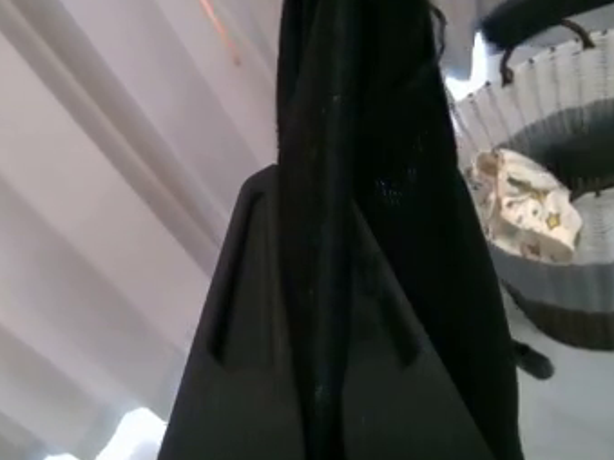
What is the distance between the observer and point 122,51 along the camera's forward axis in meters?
1.089

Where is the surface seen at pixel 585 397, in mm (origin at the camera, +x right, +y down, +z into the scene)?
(485, 293, 1107)

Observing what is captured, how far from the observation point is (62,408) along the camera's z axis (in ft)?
4.216

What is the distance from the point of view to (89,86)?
107.0 centimetres

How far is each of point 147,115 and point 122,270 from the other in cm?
35.4

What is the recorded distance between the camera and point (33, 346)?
1.190 m

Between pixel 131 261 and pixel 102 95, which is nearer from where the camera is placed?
pixel 102 95

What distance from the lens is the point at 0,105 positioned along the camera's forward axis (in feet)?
3.164

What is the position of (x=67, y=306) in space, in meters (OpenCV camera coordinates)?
(-0.505, 0.164, 1.209)

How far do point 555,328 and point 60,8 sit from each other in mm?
1062

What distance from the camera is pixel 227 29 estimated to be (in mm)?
1244

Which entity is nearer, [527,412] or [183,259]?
[527,412]

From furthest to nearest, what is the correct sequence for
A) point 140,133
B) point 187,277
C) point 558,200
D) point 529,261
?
point 187,277 → point 140,133 → point 529,261 → point 558,200

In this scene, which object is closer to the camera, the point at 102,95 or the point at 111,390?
the point at 102,95

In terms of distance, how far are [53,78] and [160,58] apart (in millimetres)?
226

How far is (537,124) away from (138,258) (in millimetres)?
848

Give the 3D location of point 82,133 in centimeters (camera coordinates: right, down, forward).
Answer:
(-43.3, -18.7, 109.3)

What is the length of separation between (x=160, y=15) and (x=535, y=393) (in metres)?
1.003

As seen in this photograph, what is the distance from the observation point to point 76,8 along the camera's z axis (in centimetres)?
99.8

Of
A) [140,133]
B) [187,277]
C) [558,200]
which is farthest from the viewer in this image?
[187,277]

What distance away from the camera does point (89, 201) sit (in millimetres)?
1157

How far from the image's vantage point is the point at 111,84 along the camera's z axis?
109.7 centimetres

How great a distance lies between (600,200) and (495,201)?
13.0 centimetres
